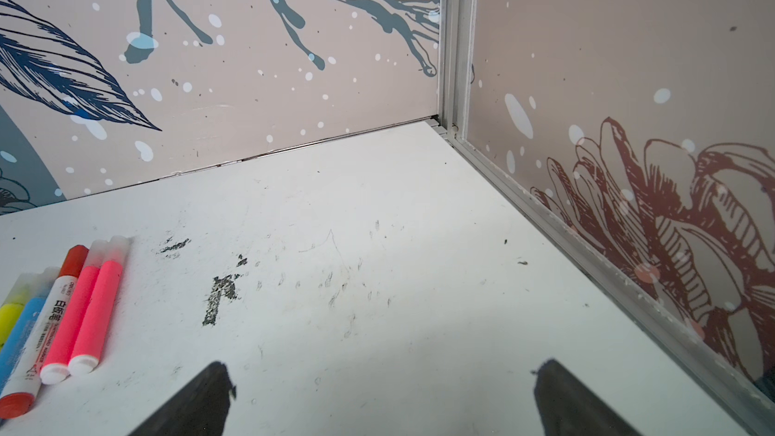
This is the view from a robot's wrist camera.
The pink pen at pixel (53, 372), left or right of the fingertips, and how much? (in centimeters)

21.8 cm to the left

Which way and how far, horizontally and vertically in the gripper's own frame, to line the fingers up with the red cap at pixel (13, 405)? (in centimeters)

22.9 cm to the left, 10.8 cm down

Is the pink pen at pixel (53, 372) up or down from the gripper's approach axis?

Down

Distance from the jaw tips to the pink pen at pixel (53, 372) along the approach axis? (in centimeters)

Approx. 7.7 cm

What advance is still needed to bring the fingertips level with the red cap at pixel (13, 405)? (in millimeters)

Approx. 59 mm

